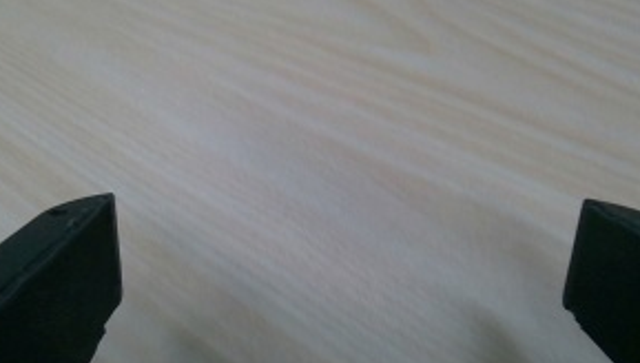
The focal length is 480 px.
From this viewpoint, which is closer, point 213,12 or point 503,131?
point 503,131

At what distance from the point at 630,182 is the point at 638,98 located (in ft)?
0.111

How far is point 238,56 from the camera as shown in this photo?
156mm

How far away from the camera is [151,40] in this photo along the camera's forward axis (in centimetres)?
15.8

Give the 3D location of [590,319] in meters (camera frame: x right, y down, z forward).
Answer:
(0.047, 0.024, 0.086)

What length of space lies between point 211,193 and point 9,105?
7.1cm

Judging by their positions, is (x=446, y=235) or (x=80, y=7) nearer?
(x=446, y=235)

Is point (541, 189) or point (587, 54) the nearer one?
point (541, 189)

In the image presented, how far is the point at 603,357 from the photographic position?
112mm

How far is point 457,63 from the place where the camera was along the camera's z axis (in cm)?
15.9

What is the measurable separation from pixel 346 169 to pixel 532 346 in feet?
0.204

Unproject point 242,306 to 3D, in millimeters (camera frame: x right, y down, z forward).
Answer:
(-18, 30, 113)

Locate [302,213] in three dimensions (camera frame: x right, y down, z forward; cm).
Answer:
(-0.5, 0.8, 12.7)

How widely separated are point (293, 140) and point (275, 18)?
5.3 cm

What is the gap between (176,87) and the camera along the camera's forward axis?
0.484ft

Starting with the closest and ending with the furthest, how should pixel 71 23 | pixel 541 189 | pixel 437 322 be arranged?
pixel 437 322 < pixel 541 189 < pixel 71 23

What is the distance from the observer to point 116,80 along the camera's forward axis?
0.485 feet

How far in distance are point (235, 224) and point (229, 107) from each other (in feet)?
0.131

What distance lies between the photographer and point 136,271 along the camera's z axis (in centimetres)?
11.6

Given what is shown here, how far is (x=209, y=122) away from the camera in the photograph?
5.53 inches

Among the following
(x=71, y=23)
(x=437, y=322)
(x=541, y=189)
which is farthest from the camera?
(x=71, y=23)

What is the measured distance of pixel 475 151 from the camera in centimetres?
14.0
